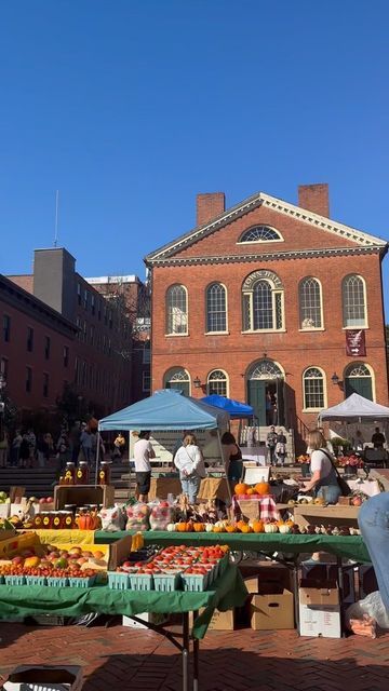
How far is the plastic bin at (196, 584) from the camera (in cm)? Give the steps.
Opposite edges: (182, 583), (208, 583)
Actual span ≈ 17.0 cm
Span in pixels = 208 − 182 = 26 px
Focal length ≈ 580 px
Distance = focal length × actual span ÷ span in pixels = 580 × 17.0 ÷ 26 = 379.2 cm
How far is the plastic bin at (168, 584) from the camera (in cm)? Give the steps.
Opposite edges: (153, 583), (179, 583)
Actual span ≈ 17.1 cm
Span in pixels = 179 − 153 = 26 px
Distance = focal length × actual span ÷ span in pixels = 580 × 17.1 ÷ 26 = 381.5 cm
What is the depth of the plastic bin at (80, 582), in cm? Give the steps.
Opposite edges: (68, 583), (95, 581)
Actual span ≈ 18.7 cm
Span in pixels = √((95 − 68)² + (583 − 581)²) = 27 px
Distance = focal length × actual span ÷ span in pixels = 580 × 18.7 ÷ 27 = 401.7 cm
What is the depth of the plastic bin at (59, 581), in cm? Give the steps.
Opposite edges: (47, 582), (68, 582)
Actual span ≈ 14.8 cm
Span in pixels = 68 − 47 = 21 px
Distance = focal length × actual span ÷ span in pixels = 580 × 14.8 ÷ 21 = 408.8 cm
